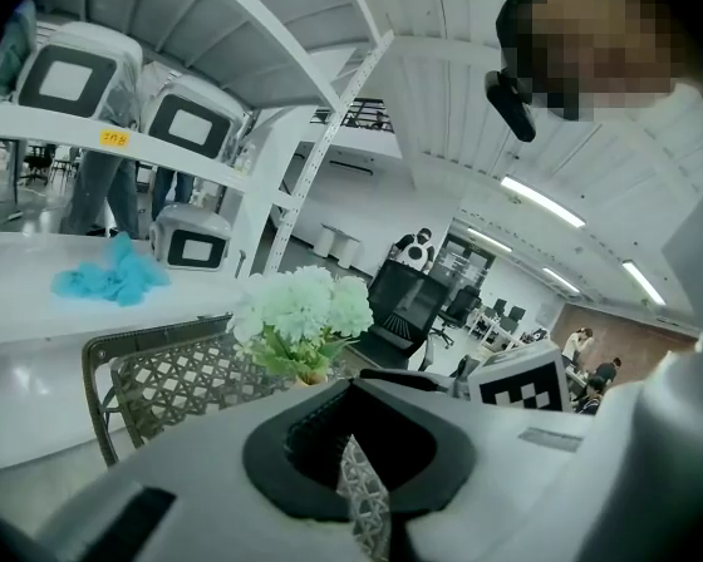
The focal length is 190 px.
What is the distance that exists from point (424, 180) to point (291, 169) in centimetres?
340.2

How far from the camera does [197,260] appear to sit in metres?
0.651

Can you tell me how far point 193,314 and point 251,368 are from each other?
0.259 meters

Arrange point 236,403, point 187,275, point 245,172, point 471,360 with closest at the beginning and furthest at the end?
1. point 471,360
2. point 236,403
3. point 187,275
4. point 245,172

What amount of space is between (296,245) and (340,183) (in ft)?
6.086

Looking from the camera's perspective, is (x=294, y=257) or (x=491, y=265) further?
(x=491, y=265)

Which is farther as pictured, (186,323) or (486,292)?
(486,292)

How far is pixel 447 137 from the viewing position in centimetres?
214.9

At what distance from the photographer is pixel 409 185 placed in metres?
3.900

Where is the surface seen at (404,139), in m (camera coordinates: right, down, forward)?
(0.783, -2.069, 2.379)

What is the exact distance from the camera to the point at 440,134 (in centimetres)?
217.4

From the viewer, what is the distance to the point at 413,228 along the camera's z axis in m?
3.961

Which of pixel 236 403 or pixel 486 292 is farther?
pixel 486 292

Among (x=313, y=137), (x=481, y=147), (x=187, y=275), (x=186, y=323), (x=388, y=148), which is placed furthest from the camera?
(x=313, y=137)

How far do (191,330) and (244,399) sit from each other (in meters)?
0.213

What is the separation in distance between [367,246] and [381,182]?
1.526 meters

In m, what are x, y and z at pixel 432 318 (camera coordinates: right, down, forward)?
(0.509, 0.230, 1.127)

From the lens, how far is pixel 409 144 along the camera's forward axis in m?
2.453

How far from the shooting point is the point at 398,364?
104.3cm

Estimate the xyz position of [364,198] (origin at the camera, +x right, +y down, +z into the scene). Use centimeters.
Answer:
(30.9, -191.2, 421.8)

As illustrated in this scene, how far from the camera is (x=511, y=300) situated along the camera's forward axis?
4059 millimetres

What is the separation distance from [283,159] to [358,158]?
395.8cm

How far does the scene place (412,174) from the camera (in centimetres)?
335.2
